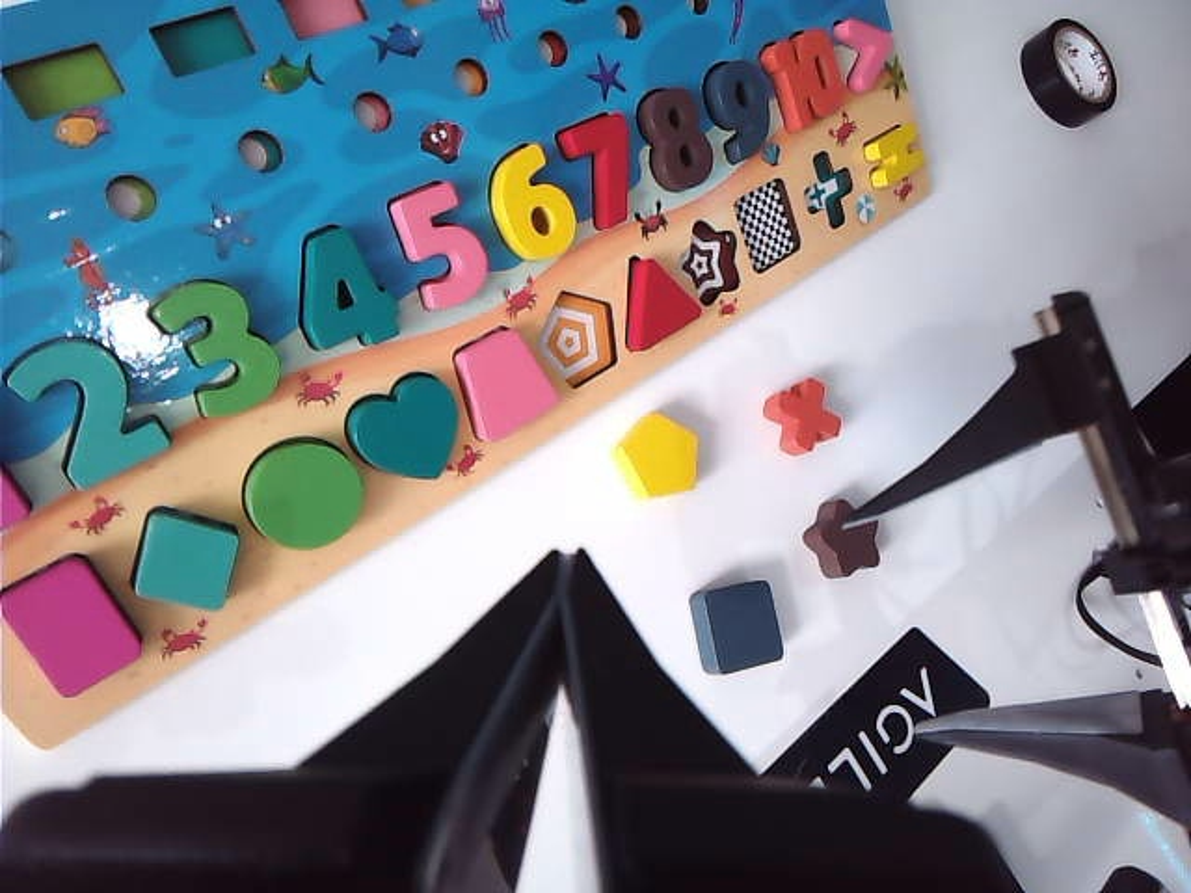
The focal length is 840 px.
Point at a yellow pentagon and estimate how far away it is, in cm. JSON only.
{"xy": [655, 454], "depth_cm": 33.3}
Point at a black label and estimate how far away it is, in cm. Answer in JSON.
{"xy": [858, 748], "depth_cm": 41.2}
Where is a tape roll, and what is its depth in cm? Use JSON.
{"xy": [1069, 73], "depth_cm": 50.8}
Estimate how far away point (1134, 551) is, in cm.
25.1
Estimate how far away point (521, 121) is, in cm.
30.2
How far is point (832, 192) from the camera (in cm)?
39.9
